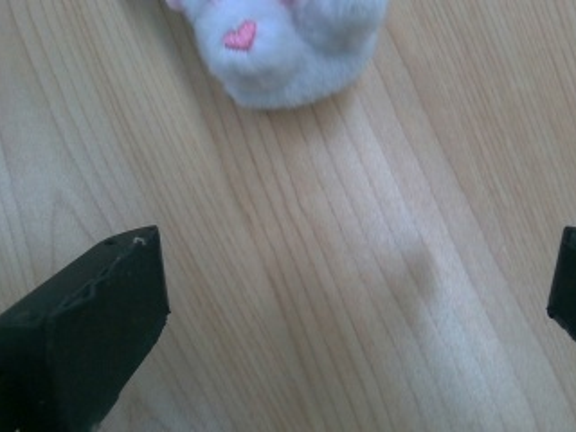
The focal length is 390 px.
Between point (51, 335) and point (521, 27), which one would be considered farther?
point (521, 27)

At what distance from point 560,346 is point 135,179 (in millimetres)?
162

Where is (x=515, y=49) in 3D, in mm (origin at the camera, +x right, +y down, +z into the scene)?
(88, -65, 143)

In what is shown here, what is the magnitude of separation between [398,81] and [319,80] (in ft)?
0.131

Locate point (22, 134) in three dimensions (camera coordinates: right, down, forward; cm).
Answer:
(-9.2, -2.9, 14.4)

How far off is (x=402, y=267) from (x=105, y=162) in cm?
11.0

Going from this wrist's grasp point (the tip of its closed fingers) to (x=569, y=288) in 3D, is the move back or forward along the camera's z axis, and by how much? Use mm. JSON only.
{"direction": "back", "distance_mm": 35}

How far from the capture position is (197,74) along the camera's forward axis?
0.145 metres

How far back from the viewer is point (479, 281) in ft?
0.440

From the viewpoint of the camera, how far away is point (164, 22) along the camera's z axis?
0.484ft

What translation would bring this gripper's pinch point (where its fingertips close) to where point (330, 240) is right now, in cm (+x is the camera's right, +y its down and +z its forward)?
(-0.3, 0.2, 2.6)

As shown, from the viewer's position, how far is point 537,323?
0.432 feet

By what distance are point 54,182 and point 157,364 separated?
0.072 meters

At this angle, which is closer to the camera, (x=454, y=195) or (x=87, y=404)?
(x=87, y=404)

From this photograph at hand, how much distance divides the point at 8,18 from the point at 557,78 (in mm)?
205

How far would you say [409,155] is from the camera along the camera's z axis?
14.0cm

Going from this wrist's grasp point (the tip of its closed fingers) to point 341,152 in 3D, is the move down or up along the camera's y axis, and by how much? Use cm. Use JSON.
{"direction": "up", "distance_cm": 3.0}

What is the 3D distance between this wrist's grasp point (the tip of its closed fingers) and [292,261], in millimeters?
32

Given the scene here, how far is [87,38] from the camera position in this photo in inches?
5.81

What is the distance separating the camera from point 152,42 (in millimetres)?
147

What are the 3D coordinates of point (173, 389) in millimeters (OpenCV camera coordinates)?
(-38, 58, 133)

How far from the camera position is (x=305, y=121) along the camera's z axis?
14.2 cm

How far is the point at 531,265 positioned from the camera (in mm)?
134

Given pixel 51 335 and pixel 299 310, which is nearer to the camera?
pixel 51 335

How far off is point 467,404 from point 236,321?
0.084 meters
